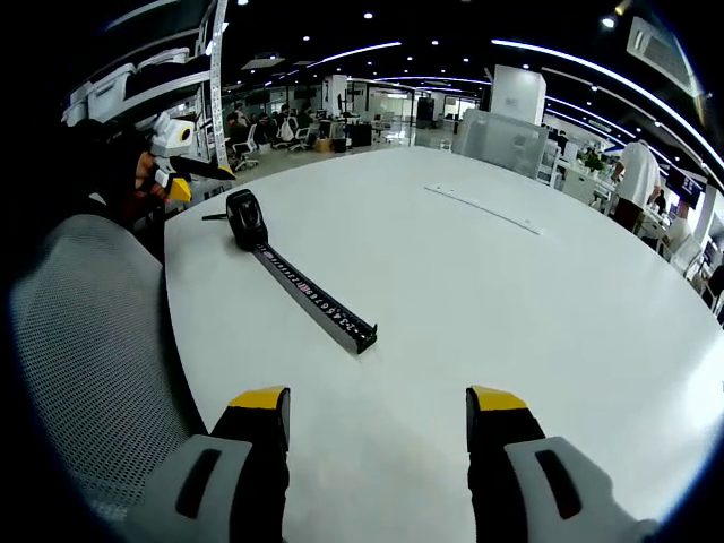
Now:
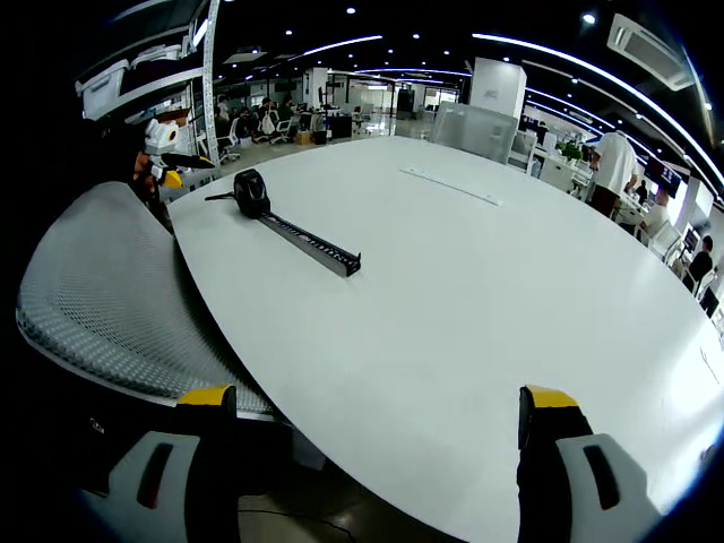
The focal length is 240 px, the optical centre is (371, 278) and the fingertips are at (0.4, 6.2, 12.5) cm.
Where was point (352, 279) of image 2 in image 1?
[364, 355]
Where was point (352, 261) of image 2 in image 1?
[365, 334]
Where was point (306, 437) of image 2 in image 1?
out of view
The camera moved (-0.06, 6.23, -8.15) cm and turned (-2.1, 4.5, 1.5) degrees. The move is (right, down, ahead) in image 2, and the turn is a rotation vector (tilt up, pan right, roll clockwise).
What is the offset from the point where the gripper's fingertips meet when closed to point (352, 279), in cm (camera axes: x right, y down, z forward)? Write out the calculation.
Same point in image 1: (364, 355)
Lens distortion: small
Without the rotation = (364, 355) rotated by (2.1, -4.5, -1.5) degrees = (347, 346)
Parallax in y = 346 - 279 = 67 px
Pixels from centre = 346 - 278 = 68 px
Depth = (focal length × move down - pixels from centre × move ahead) / parallax = (240 × 6.23 - 68 × (-8.15)) / 67 = (1495.2 - (-554.2)) / 67 = 2049.4 / 67 = 30.6 cm
Right of the camera = (x - centre x) × depth / focal length = (352 - 371) × 30.6 / 240 = -2.4 cm
Down from the camera = (y - centre y) × depth / focal length = (279 - 278) × 30.6 / 240 = 0.1 cm
Offset = (right, down, depth) - fingertips = (-2.4, 0.1, 30.6) - (0.4, 6.2, 12.5) = (-2.8, -6.1, 18.1) cm
Between the fingers? no
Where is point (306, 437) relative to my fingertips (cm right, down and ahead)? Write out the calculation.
Same point in image 1: out of view, so can't triangulate
Depth by eye ≈ 15.9 cm
Right of the camera ≈ -5.4 cm
Down from the camera ≈ 13.0 cm
Offset = (right, down, depth) - fingertips = (-5.4, 13.0, 15.9) - (0.4, 6.2, 12.5) = (-5.8, 6.8, 3.4) cm
Between the fingers? no
